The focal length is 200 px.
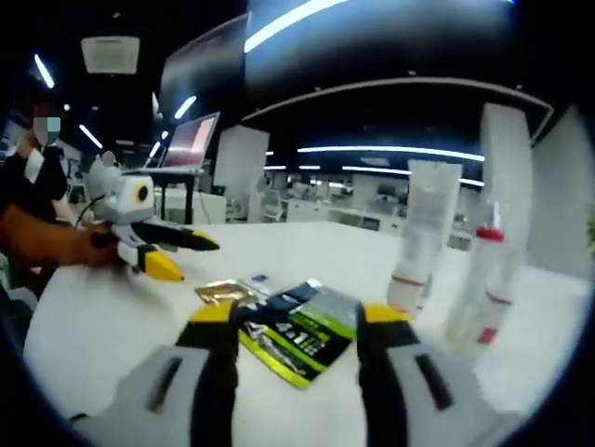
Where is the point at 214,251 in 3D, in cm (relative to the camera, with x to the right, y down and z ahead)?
(-17.0, 6.5, 37.5)

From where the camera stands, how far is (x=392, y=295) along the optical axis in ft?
0.423

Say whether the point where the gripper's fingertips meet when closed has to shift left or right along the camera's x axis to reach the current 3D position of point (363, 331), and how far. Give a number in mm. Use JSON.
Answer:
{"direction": "right", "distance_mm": 20}

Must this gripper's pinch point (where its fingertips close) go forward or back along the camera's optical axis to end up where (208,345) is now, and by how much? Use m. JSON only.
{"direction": "back", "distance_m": 0.060}

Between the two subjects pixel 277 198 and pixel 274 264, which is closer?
pixel 274 264

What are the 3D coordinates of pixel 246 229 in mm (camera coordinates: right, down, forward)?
(-166, 31, 636)

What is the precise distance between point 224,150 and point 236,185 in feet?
3.032

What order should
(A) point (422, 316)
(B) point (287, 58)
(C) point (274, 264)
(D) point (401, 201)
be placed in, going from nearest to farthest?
(A) point (422, 316) → (C) point (274, 264) → (B) point (287, 58) → (D) point (401, 201)

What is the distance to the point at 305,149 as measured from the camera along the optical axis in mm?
5152

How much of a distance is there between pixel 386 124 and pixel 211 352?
4296 mm

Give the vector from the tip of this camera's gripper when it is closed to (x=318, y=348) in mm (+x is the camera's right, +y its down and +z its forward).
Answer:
(8, 60, 20)

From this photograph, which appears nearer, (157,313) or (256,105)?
(157,313)

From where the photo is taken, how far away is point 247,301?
8.61 inches

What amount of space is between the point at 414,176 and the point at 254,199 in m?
3.832

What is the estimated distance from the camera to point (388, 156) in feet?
15.012

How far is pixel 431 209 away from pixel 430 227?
1.9 centimetres

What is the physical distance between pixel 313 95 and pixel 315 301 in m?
3.472

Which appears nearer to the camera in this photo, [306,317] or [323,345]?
[323,345]

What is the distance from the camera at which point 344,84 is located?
8.060 ft

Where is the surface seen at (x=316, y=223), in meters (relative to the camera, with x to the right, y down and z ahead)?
(0.104, 0.014, 1.024)

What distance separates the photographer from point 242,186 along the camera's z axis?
4.636 m

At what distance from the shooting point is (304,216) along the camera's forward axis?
303.0 cm

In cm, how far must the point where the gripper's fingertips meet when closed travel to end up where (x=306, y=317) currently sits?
8.6

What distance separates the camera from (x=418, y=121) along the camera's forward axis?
2.794 metres

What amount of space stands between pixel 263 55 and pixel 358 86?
4.780 ft

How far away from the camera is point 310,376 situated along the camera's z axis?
11.5 centimetres

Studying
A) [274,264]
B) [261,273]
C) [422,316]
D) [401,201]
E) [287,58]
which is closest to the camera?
[422,316]
